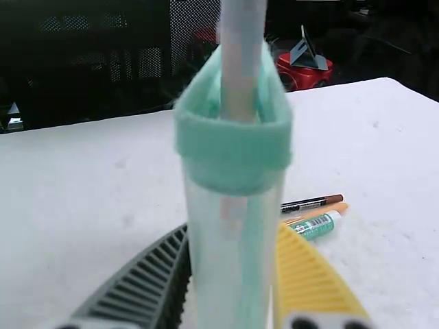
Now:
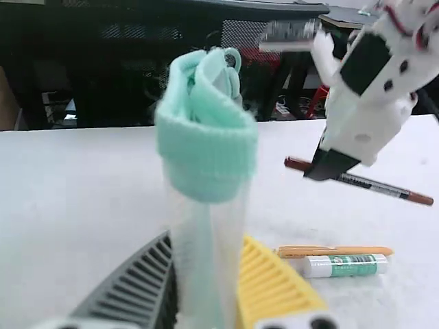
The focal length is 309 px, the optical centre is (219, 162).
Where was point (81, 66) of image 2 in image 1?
[25, 64]
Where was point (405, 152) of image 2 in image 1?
[359, 116]
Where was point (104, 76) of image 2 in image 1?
[51, 73]
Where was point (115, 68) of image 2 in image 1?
[61, 64]
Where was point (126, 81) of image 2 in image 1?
[75, 75]
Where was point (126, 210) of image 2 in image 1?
[86, 207]
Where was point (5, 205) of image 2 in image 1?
out of view
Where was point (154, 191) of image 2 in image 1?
[114, 184]
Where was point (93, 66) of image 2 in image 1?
[37, 64]
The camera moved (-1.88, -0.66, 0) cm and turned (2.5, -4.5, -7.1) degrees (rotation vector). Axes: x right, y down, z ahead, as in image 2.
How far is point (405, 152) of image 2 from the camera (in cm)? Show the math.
In image 1: (359, 116)
Lens distortion: small
Without the rotation = (359, 116) rotated by (-2.5, 4.5, 7.1) degrees = (393, 148)
Shift in x = 393 − 405 = -12 px
Pixels from centre = 393 − 219 = 174 px
Depth = (focal length × move right − pixels from centre × move ahead) ÷ shift = (309 × (-1.88) − 174 × 0) ÷ (-12) = (-580.92 − 0) ÷ (-12) = -580.92 ÷ (-12) = 48.4 cm
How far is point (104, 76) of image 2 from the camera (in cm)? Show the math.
In image 1: (51, 73)
Lens distortion: small
Without the rotation = (51, 73) rotated by (-2.5, 4.5, 7.1) degrees = (94, 73)
Shift in x = 94 − 104 = -10 px
Pixels from centre = 94 − 219 = -125 px
Depth = (focal length × move right − pixels from centre × move ahead) ÷ shift = (309 × (-1.88) − (-125) × 0) ÷ (-10) = (-580.92 − 0) ÷ (-10) = -580.92 ÷ (-10) = 58.1 cm
